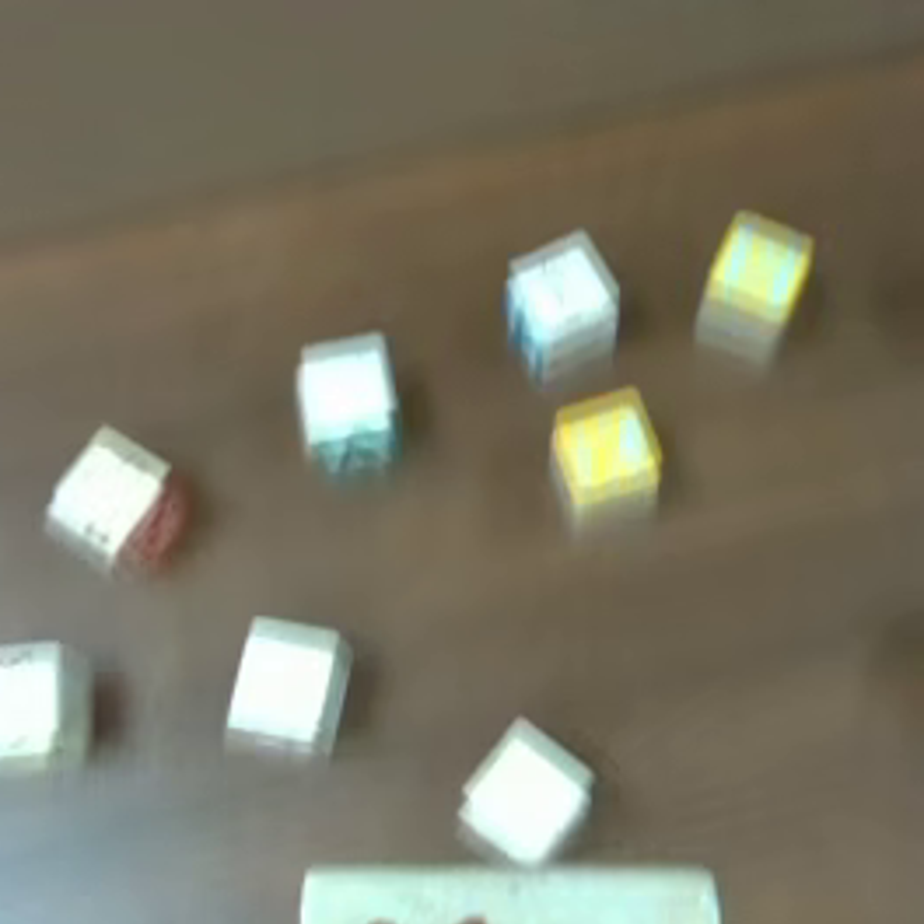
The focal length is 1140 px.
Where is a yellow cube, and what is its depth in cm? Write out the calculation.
Pixel: (603, 435)
Edge pixels: (596, 397), (615, 511)
Size in the image = sqrt((615 - 596)**2 + (511 - 397)**2) = 116 px
Physical size ~ 3.9 cm
Distance from the camera = focal length * physical size / size in the image = 1140 * 3.9 / 116 = 38.3 cm
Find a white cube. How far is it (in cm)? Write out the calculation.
Pixel: (526, 799)
Edge pixels: (480, 766), (572, 836)
Size in the image = sqrt((572 - 480)**2 + (836 - 766)**2) = 116 px
Physical size ~ 3.6 cm
Distance from the camera = focal length * physical size / size in the image = 1140 * 3.6 / 116 = 35.4 cm
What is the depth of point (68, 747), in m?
0.379
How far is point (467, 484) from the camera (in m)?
0.412
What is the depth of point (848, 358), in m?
0.419
